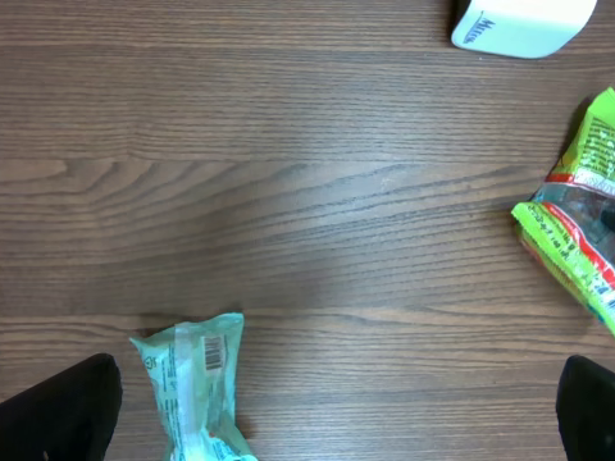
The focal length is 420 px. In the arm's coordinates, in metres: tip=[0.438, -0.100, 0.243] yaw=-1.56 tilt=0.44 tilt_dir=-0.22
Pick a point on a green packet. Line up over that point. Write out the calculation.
Green packet: pixel (187, 352)
Spot straight below the gripper: (299, 264)
Error right in the picture ~ -0.084 m
Error up in the picture ~ -0.063 m
Picture right, in the arm's axes = (cos(yaw), sin(yaw)) = (cos(-1.56), sin(-1.56)) = (0.011, -1.000)
Picture up, in the arm's axes = (-sin(yaw), cos(yaw)) = (1.000, 0.011)
Move = error right * picture right + error up * picture up = -0.084 * (0.011, -1.000) + (-0.063) * (1.000, 0.011) = (-0.064, 0.083) m
New position = tip + move = (0.438, -0.100) + (-0.064, 0.083) = (0.374, -0.017) m
Length of the move = sqrt((-0.064)**2 + 0.083**2) = 0.105 m
Lined up before moving (within 0.02 m)? 0.105 >= 0.02, so no
